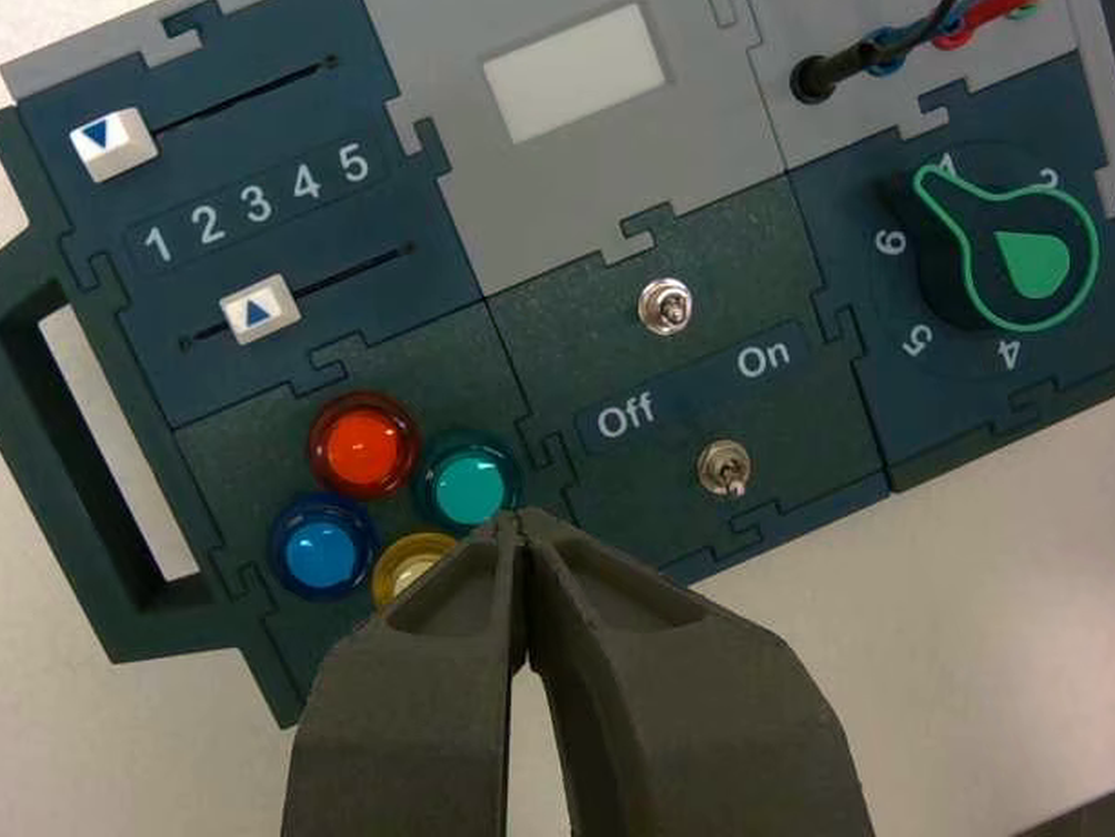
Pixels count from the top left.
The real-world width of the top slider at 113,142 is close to 1.9 cm.
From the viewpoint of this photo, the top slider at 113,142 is 20.3 cm away.
